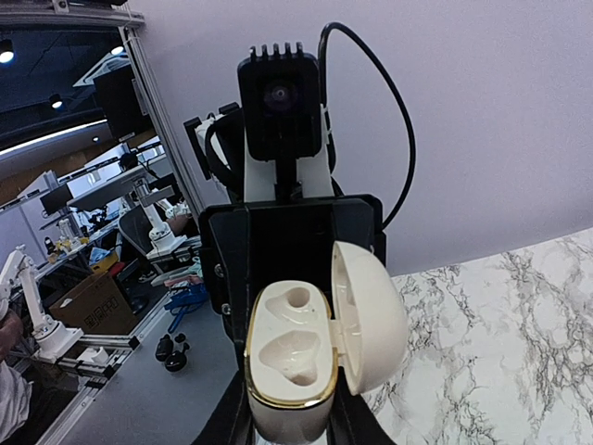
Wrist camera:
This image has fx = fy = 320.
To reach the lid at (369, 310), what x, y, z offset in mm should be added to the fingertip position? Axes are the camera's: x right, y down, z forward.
(18, -31, -22)
